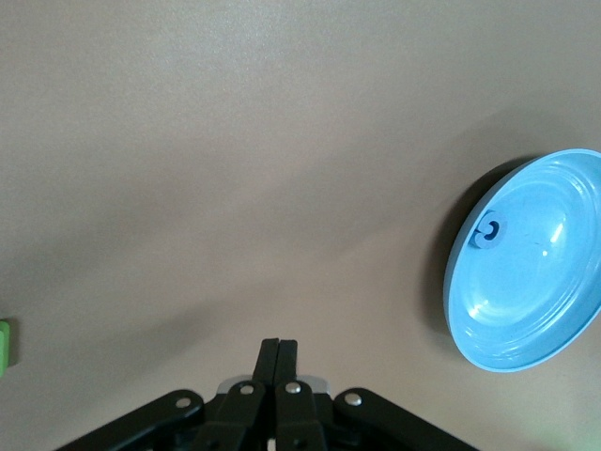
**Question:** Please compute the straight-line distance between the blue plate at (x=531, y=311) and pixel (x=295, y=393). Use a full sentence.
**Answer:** The distance separating the blue plate at (x=531, y=311) and pixel (x=295, y=393) is roughly 313 mm.

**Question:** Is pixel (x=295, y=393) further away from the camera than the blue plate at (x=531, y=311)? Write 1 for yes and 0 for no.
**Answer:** 0

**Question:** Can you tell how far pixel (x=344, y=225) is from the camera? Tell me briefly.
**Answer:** The distance from the camera to pixel (x=344, y=225) is 254 mm.

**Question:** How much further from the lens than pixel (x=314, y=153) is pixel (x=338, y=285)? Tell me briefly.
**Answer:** The range offset of pixel (x=338, y=285) beyond pixel (x=314, y=153) is 35 mm.

